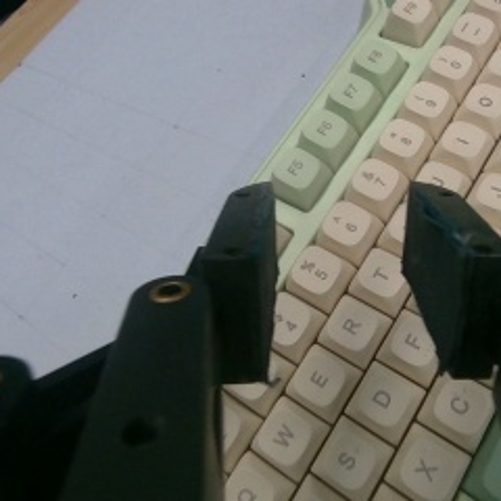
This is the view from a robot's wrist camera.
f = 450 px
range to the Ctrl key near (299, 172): 16.1 centimeters.
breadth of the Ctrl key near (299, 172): 2.1 centimeters.
